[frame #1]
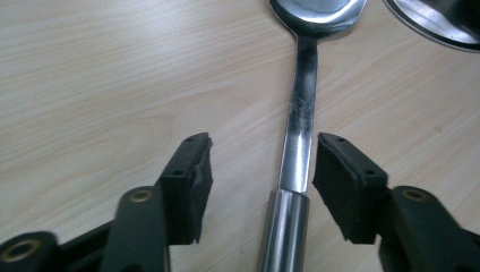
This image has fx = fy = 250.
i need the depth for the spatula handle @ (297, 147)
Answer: The camera sees the spatula handle @ (297, 147) at a depth of 0.157 m.
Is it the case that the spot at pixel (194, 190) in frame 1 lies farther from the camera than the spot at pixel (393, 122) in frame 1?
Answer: nope
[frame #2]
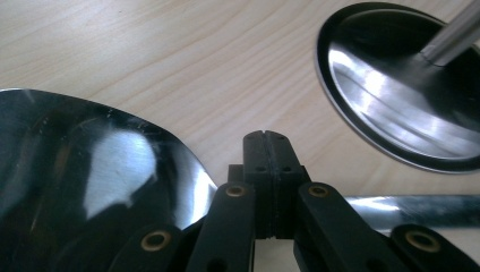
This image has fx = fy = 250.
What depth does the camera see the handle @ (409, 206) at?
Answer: Measured from the camera, the handle @ (409, 206) is 0.105 m away.
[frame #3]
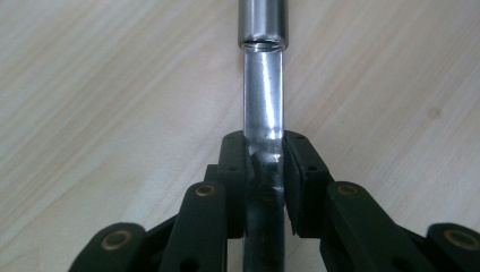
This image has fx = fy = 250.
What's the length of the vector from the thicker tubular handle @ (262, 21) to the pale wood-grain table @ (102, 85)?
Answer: Measured point to point, the thicker tubular handle @ (262, 21) and the pale wood-grain table @ (102, 85) are 0.086 m apart.
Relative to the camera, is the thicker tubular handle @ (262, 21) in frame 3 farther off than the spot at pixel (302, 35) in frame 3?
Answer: nope
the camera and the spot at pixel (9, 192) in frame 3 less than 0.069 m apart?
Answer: nope
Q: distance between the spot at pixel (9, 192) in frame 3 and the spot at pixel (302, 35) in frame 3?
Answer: Measured in 3D, the distance from the spot at pixel (9, 192) in frame 3 to the spot at pixel (302, 35) in frame 3 is 0.162 m.
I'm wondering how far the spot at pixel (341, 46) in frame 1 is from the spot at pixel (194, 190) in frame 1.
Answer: The segment joining the spot at pixel (194, 190) in frame 1 and the spot at pixel (341, 46) in frame 1 has a length of 0.203 m.
